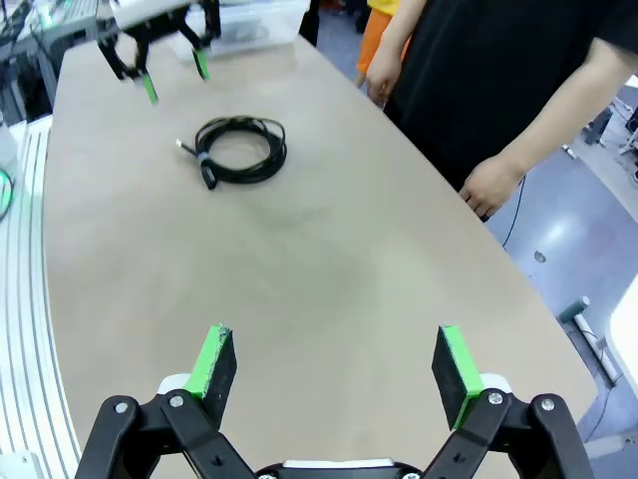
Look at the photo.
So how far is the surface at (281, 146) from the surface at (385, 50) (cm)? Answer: It comes to 42.3 centimetres.
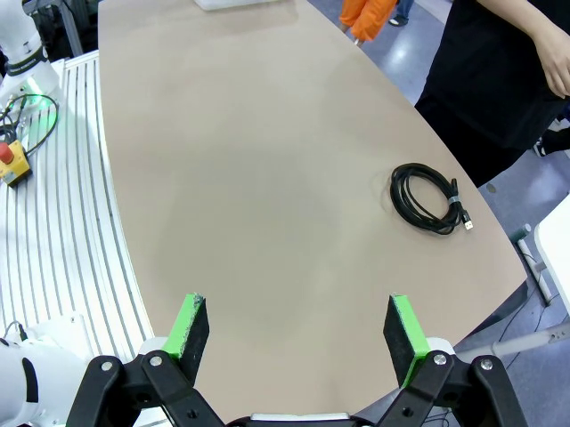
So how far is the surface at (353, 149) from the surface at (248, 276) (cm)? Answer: It comes to 28.5 centimetres.
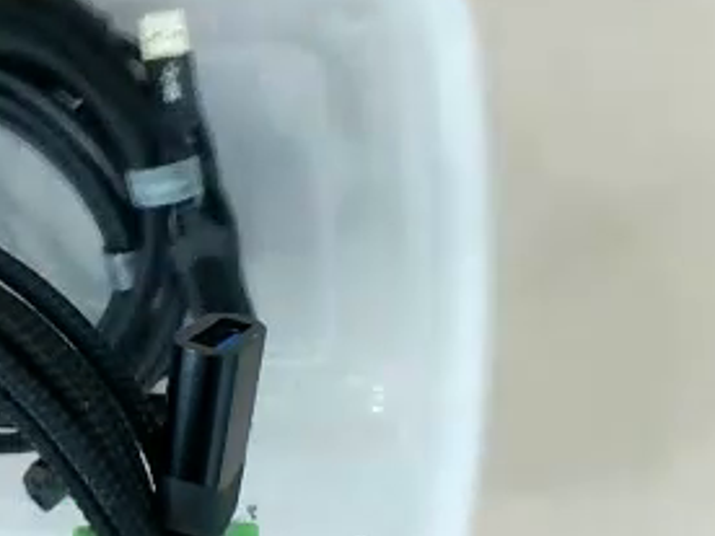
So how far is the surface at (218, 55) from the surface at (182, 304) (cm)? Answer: It comes to 9.3 centimetres.
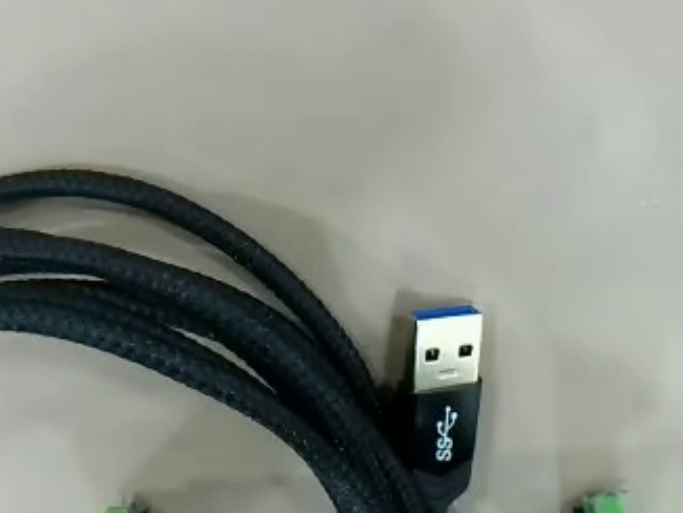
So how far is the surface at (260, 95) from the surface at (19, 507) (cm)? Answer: It comes to 9.9 centimetres.
